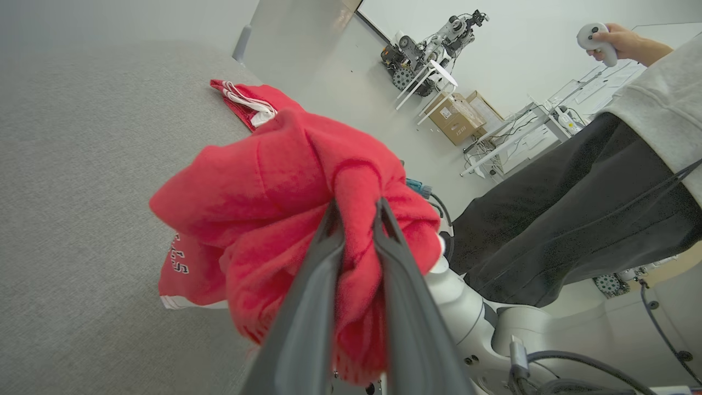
**How far is the spot at 463,122 from me, looking through this camera, in feet? Digits only.**
8.8

**How far is the spot at 241,360 from me, looking through this camera, in feet? Digits only.**
1.0

**How far is the spot at 400,115 from me, looking through this camera, in feet? Digits only.**
7.9

**How far is the spot at 90,96 from me, looking through this camera, in feet? Digits only.**
1.1

**How far is the spot at 149,336 from me, looking through this camera, in feet? Digits only.**
0.8

**How far is the spot at 556,48 from me, looking through this camera, in feet? Digits only.**
9.4

